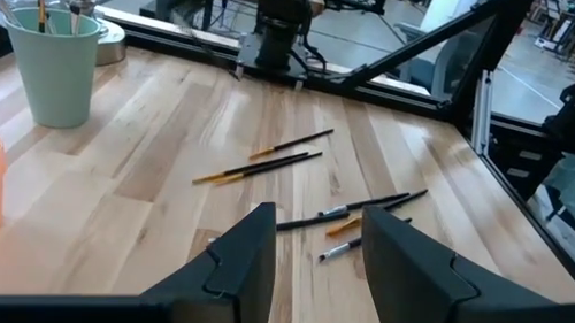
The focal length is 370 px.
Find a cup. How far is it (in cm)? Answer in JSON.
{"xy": [55, 56], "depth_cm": 35.8}
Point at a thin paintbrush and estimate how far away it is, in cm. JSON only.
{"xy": [211, 177], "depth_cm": 40.1}
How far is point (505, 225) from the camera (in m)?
0.463
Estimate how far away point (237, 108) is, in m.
0.559
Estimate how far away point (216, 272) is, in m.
0.067
